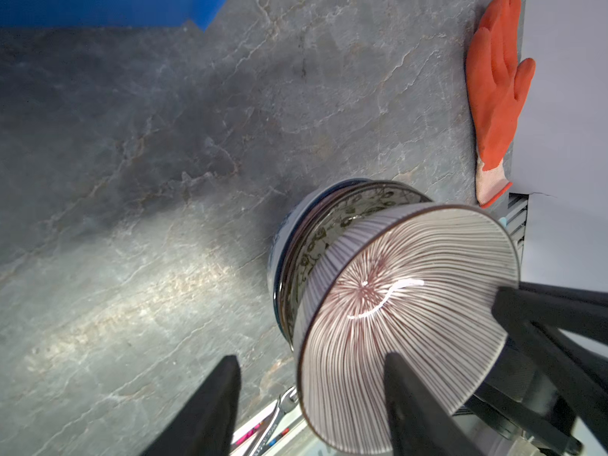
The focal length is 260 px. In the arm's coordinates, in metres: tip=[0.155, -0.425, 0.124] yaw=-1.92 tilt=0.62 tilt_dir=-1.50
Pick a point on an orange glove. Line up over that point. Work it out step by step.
Orange glove: pixel (498, 79)
Where the gripper would land: (304, 372)
Offset right in the image ≈ 0.309 m
Offset up in the image ≈ 0.153 m
Image right, in the arm's axes = (cos(yaw), sin(yaw)) = (cos(-1.92), sin(-1.92)) = (-0.342, -0.940)
Image up, in the arm's axes = (-sin(yaw), cos(yaw)) = (0.940, -0.342)
Move = offset right × image right + offset up × image up = 0.309 × (-0.342, -0.940) + 0.153 × (0.940, -0.342) = (0.038, -0.343) m
Goal = tip + move = (0.155, -0.425) + (0.038, -0.343) = (0.193, -0.768) m
Length of the move = √(0.038² + (-0.343)²) = 0.345 m
Lined up to begin with (within 0.02 m)? 0.345 ≥ 0.02, so no
